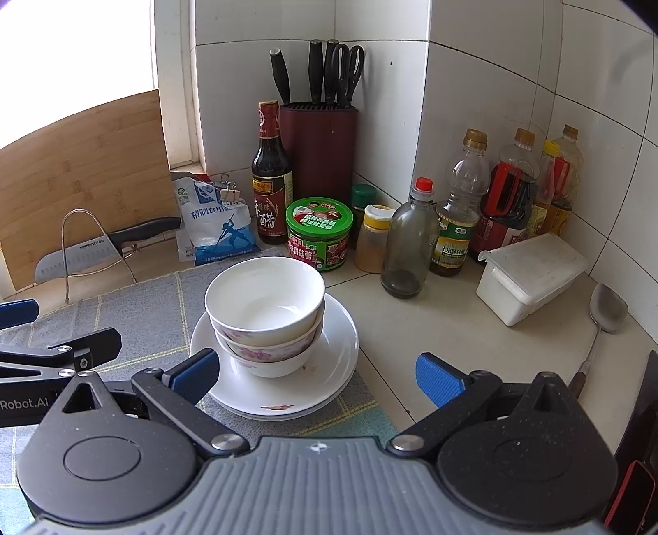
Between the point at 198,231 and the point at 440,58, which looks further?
the point at 198,231

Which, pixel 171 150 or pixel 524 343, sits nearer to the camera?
pixel 524 343

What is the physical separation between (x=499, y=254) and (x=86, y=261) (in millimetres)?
635

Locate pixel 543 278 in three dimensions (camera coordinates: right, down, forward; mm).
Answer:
(325, -3, 354)

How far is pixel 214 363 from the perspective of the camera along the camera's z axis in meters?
0.116

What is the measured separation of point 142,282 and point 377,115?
0.452 metres

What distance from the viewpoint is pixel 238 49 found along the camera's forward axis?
39.9 centimetres

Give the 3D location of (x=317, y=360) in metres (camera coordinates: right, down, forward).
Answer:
(-0.001, 0.084, 0.316)

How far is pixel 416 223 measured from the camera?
0.356 m

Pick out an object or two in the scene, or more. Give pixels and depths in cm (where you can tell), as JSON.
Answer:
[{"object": "spoon", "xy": [605, 321]}, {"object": "white box", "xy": [531, 276], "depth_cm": 35.5}, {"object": "green-lidded jar", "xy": [320, 233], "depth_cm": 41.4}, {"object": "grey checked mat", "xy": [136, 325], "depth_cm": 36.6}]

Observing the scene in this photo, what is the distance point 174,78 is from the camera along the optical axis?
17.19 inches

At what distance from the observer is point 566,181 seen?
447mm

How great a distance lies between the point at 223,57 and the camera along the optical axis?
0.400m

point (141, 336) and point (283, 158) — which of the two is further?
point (283, 158)

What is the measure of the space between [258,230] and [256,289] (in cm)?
25.2

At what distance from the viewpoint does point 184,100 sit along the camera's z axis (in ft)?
1.541

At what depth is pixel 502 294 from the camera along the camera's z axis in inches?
14.70

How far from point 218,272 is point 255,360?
0.238 meters
